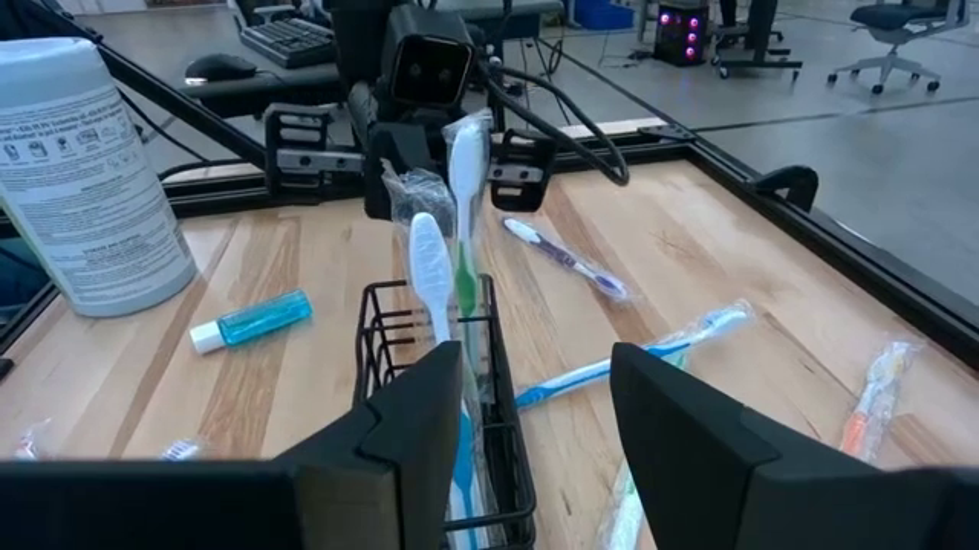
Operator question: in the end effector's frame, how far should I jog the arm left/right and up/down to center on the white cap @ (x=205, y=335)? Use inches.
Move 9.2 in left and 4.9 in down.
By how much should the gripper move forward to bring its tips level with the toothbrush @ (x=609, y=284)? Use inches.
It's 12.4 in.
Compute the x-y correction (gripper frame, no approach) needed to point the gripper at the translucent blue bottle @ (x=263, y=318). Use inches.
Move 7.7 in left and 4.6 in down.
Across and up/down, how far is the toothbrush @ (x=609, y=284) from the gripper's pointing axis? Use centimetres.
Shift 9.5 cm right and 10.6 cm down.
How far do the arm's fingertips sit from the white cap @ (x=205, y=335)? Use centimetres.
Distance is 36.5 cm.
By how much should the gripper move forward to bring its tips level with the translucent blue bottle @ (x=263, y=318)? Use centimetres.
Approximately 26.9 cm.
